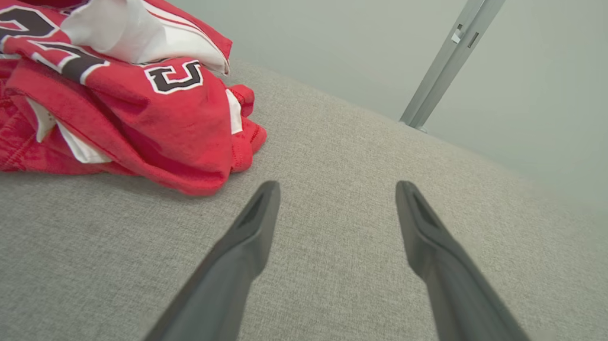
Comparing the spot at x=557, y=290 with the garment located at x=128, y=100, the object at greater depth is the spot at x=557, y=290.
The picture puts the spot at x=411, y=90 at a depth of 712mm.
Measured point to point, the spot at x=557, y=290 and the garment located at x=128, y=100 are 387mm apart.
Going straight from the spot at x=411, y=90 to the spot at x=169, y=229 covers 675mm.
The depth of the spot at x=570, y=326 is 223mm.
